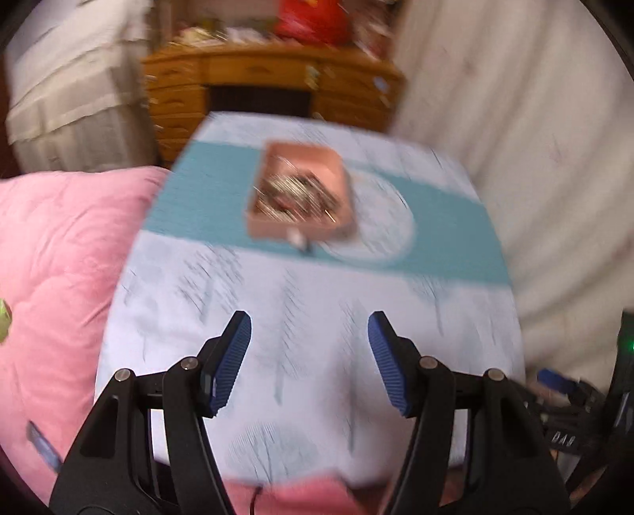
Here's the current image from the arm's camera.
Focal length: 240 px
Can you tell how far the white patterned cloth located at x=317, y=317 is from the camera?
About 0.288 m.

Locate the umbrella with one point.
Not in this picture.

At which pixel can you see the small pink open box, and how far away, in m?
x=301, y=192, 0.337 m

